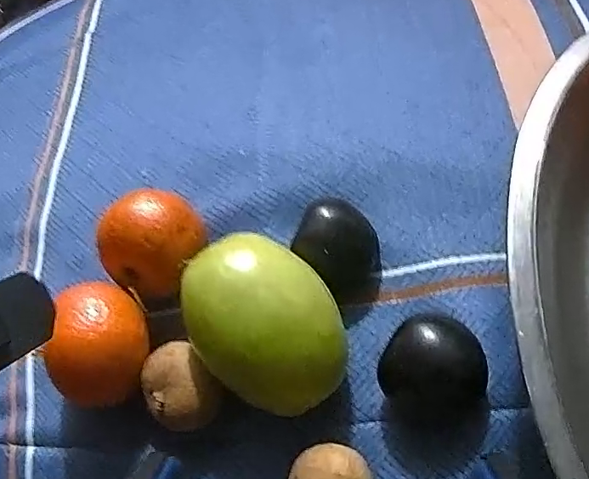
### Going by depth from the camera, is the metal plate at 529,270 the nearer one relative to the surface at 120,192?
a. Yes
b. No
a

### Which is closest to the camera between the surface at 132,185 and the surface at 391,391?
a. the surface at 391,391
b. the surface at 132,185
a

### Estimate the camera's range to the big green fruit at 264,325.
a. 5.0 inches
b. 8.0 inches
a

